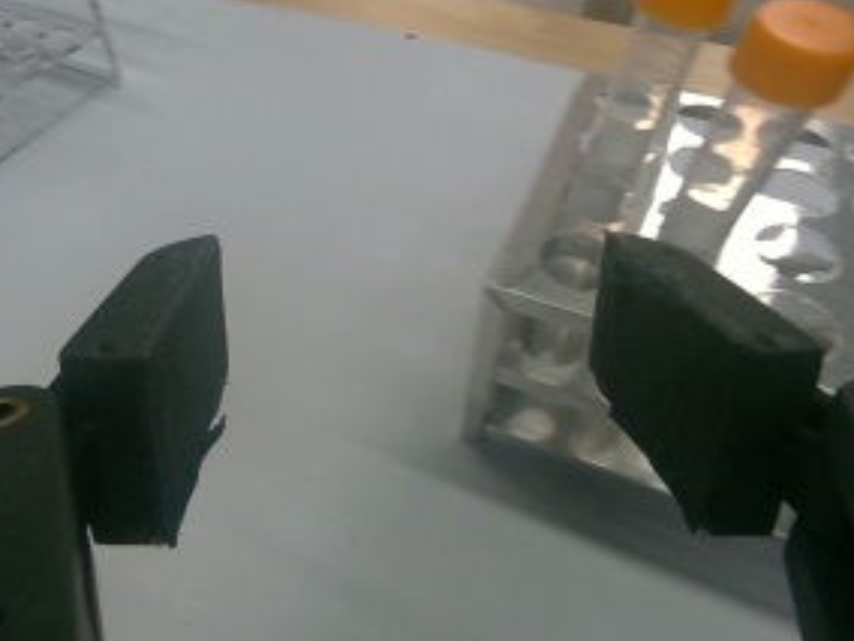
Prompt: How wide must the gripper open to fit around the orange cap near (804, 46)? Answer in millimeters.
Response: 19

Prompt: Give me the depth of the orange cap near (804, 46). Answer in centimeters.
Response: 11.3

